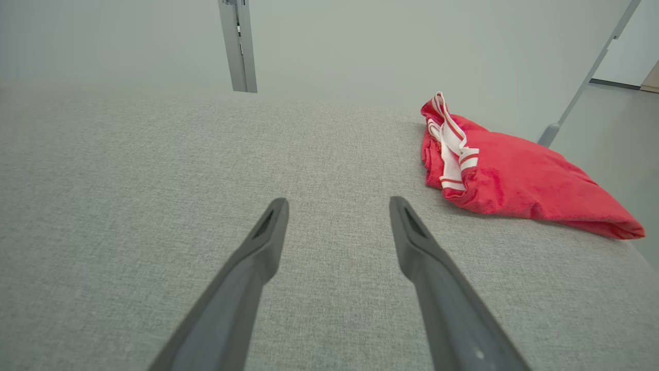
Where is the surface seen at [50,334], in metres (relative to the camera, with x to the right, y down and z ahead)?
(-0.168, 0.089, 0.141)

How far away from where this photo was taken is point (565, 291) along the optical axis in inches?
7.49

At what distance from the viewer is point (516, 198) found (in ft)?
0.773

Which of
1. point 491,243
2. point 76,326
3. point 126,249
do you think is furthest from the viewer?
point 491,243

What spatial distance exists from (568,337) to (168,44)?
95.3cm

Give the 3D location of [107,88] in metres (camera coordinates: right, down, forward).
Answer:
(-0.366, -0.161, 0.404)

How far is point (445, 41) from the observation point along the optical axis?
26.16 inches

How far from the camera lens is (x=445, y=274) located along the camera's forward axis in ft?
0.231

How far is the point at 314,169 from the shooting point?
0.871 ft

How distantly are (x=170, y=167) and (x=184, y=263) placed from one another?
114 mm

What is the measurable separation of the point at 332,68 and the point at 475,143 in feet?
1.741

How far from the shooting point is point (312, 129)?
33.2cm

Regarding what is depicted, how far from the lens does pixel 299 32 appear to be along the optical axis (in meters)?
0.665

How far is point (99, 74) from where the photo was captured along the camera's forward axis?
0.749 m

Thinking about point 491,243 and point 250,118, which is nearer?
point 491,243

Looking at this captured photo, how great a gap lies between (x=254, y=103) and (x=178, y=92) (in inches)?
5.17

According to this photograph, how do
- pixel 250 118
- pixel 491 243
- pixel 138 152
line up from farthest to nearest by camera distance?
pixel 250 118
pixel 138 152
pixel 491 243

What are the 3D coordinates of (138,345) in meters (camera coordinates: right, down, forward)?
(-0.111, 0.092, 0.143)

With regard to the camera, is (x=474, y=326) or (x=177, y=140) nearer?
(x=474, y=326)

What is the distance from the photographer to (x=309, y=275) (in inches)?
7.11

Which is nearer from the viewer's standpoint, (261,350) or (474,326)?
(474,326)

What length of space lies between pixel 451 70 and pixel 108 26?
96.3cm

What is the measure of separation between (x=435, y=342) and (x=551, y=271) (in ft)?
0.682
